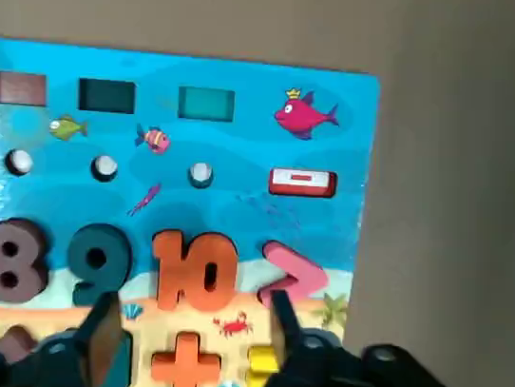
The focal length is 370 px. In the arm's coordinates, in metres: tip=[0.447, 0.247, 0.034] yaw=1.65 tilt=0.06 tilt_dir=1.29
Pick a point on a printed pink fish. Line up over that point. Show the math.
Printed pink fish: pixel (156, 138)
Spot straight below the gripper: (197, 280)
Offset right in the image ≈ -0.018 m
Offset up in the image ≈ 0.069 m
Image right, in the arm's axes = (cos(yaw), sin(yaw)) = (cos(1.65), sin(1.65)) = (-0.079, 0.997)
Image up, in the arm's axes = (-sin(yaw), cos(yaw)) = (-0.997, -0.079)
Move = offset right · image right + offset up · image up = -0.018 · (-0.079, 0.997) + 0.069 · (-0.997, -0.079) = (-0.067, -0.023) m
Target = tip + move = (0.447, 0.247) + (-0.067, -0.023) = (0.380, 0.224) m
Distance to move = √((-0.067)² + (-0.023)²) = 0.071 m
Lined up to begin with (within 0.02 m)? 0.071 ≥ 0.02, so no
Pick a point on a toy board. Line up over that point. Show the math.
Toy board: pixel (192, 185)
Spot straight below the gripper: (197, 280)
Offset right in the image ≈ -0.001 m
Offset up in the image ≈ 0.045 m
Image right, in the arm's axes = (cos(yaw), sin(yaw)) = (cos(1.65), sin(1.65)) = (-0.079, 0.997)
Image up, in the arm's axes = (-sin(yaw), cos(yaw)) = (-0.997, -0.079)
Move = offset right · image right + offset up · image up = -0.001 · (-0.079, 0.997) + 0.045 · (-0.997, -0.079) = (-0.045, -0.005) m
Target = tip + move = (0.447, 0.247) + (-0.045, -0.005) = (0.402, 0.242) m
Distance to move = √((-0.045)² + (-0.005)²) = 0.045 m
Lined up to begin with (within 0.02 m)? 0.045 ≥ 0.02, so no
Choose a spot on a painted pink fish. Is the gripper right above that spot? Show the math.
Painted pink fish: pixel (297, 118)
Spot straight below the gripper: (197, 280)
Offset right in the image ≈ 0.049 m
Offset up in the image ≈ 0.076 m
Image right, in the arm's axes = (cos(yaw), sin(yaw)) = (cos(1.65), sin(1.65)) = (-0.079, 0.997)
Image up, in the arm's axes = (-sin(yaw), cos(yaw)) = (-0.997, -0.079)
Move = offset right · image right + offset up · image up = 0.049 · (-0.079, 0.997) + 0.076 · (-0.997, -0.079) = (-0.080, 0.043) m
Target = tip + move = (0.447, 0.247) + (-0.080, 0.043) = (0.367, 0.290) m
Distance to move = √((-0.080)² + 0.043²) = 0.091 m
Lined up (within 0.02 m)? 0.091 ≥ 0.02, so no
